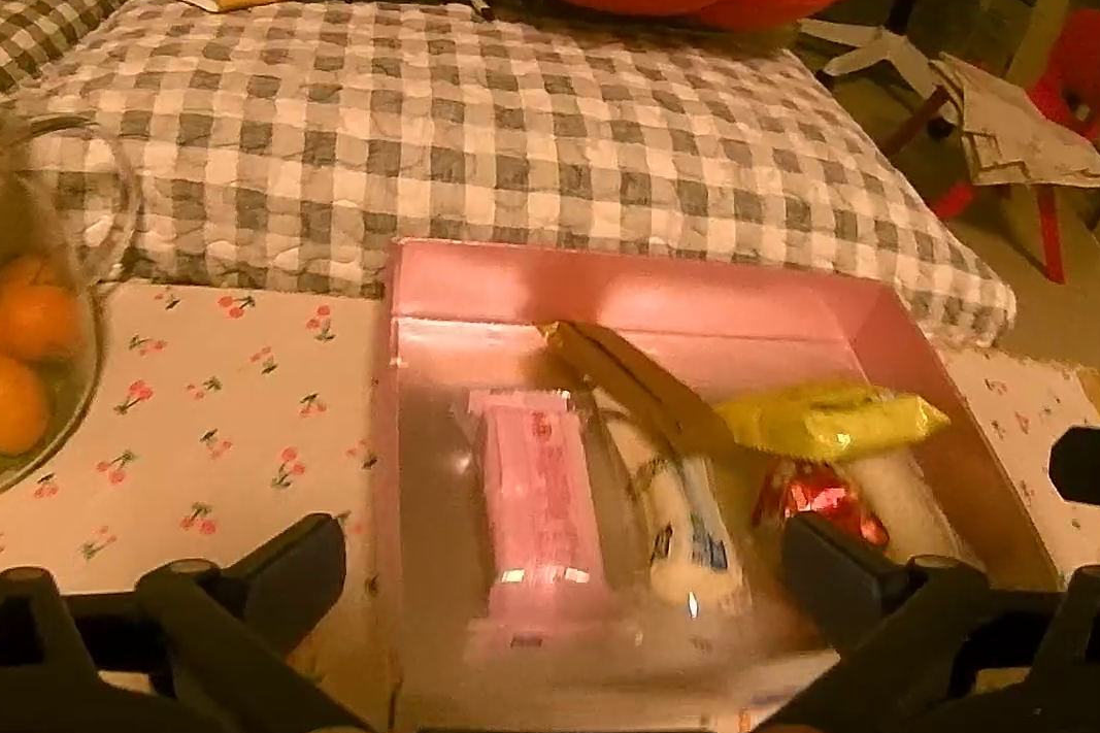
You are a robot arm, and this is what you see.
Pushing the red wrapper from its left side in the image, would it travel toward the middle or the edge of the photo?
the edge
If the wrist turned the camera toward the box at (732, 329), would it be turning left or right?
right
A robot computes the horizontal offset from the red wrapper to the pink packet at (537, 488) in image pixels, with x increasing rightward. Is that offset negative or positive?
negative
